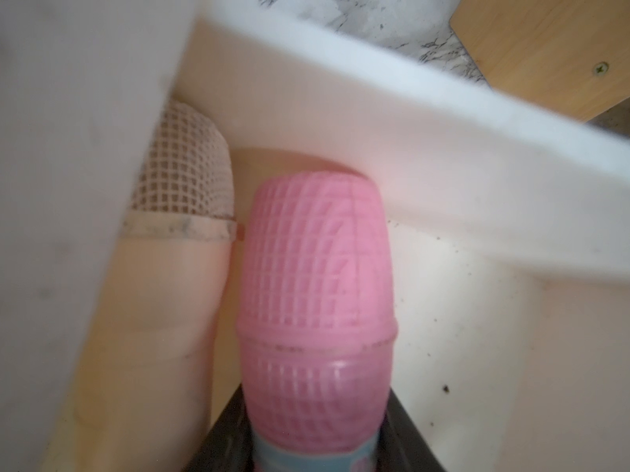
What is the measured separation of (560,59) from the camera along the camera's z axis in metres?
0.192

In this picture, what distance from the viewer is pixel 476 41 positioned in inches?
9.23

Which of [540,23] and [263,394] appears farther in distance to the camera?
[540,23]

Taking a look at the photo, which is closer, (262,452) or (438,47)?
(262,452)

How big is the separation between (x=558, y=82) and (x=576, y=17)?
0.037 meters

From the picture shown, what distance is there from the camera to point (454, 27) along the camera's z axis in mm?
252

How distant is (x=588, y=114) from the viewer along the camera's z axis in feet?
0.639

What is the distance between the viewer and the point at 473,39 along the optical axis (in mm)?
237

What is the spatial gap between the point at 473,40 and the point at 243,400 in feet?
1.004

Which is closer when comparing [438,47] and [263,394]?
[263,394]

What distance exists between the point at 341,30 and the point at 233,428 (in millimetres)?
330

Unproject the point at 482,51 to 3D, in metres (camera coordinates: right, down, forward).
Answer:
(0.143, -0.148, 0.232)

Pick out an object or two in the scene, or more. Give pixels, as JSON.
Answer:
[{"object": "pink microphone", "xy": [315, 266]}]

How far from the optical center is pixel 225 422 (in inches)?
2.73

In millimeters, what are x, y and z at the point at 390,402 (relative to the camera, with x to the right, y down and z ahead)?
(22, 45, 76)

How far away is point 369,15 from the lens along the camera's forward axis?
280 mm

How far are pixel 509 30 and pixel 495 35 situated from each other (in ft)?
0.038

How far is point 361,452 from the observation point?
0.065 metres
